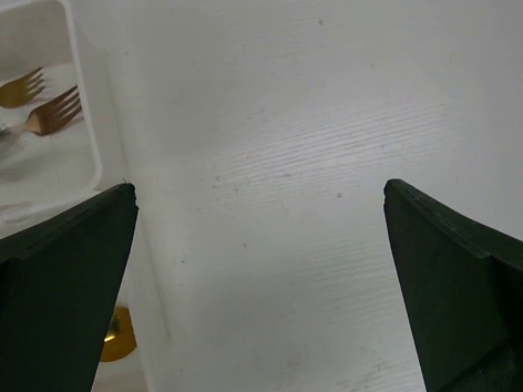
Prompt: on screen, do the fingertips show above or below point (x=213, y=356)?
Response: Above

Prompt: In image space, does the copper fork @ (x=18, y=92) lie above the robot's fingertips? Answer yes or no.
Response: Yes

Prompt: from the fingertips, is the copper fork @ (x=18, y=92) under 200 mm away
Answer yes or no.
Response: No

